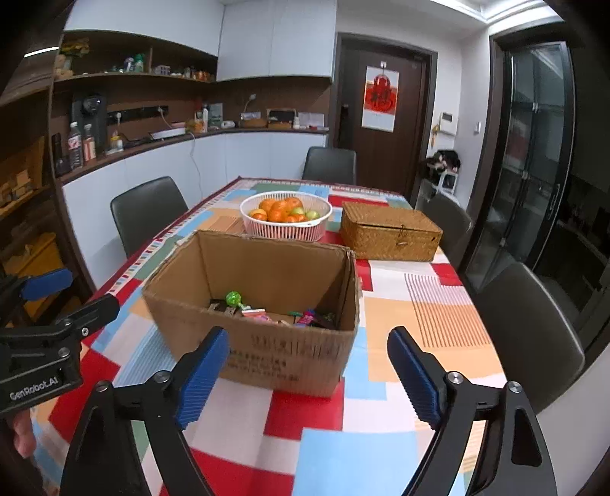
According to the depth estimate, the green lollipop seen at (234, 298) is 36.2 cm from the camera.
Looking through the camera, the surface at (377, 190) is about 112.4 cm away.
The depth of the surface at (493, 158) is 125.0 cm.
